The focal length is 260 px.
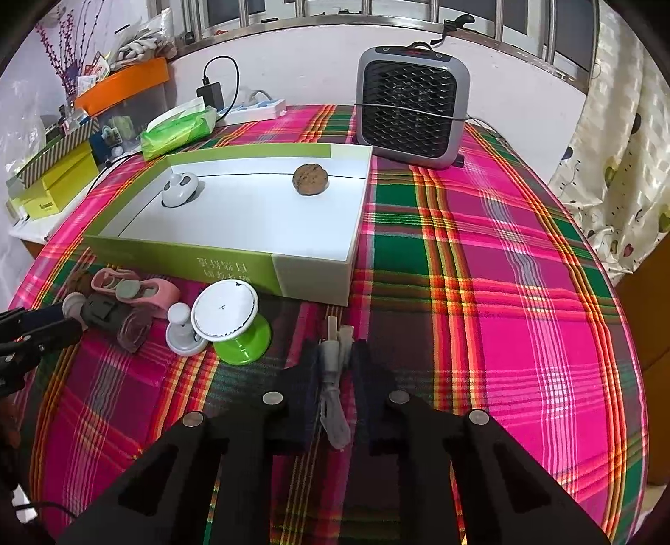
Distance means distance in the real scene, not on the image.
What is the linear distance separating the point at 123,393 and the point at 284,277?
0.410 feet

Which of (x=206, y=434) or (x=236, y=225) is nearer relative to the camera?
(x=206, y=434)

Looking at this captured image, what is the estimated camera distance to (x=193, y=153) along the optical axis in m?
0.24

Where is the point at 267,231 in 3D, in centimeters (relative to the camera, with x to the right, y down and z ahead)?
(-5.0, -3.1, 18.9)

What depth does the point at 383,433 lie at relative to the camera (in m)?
0.07

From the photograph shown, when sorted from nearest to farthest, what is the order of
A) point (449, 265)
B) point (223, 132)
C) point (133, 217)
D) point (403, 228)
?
1. point (449, 265)
2. point (403, 228)
3. point (133, 217)
4. point (223, 132)

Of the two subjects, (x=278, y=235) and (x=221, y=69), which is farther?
(x=221, y=69)

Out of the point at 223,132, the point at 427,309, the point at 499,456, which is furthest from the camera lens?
the point at 223,132

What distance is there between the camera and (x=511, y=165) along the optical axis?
11.83 inches

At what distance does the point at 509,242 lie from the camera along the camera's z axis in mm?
183

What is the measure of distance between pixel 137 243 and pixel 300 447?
0.528 ft

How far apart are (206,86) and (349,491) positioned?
1.985 feet

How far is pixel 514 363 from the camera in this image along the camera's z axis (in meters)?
0.12

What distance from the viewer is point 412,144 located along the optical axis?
0.784 ft

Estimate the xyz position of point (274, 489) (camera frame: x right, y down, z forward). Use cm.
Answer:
(-2.6, 9.4, 8.2)

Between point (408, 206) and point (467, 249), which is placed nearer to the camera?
point (467, 249)

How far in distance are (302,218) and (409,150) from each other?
143 millimetres

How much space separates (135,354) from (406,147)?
0.30 meters

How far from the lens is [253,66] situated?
44.4 centimetres

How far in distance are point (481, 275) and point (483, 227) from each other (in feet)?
0.19

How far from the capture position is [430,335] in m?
0.13

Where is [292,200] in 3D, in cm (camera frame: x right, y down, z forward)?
(-3.6, -6.1, 21.5)

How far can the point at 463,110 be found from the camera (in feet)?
0.65
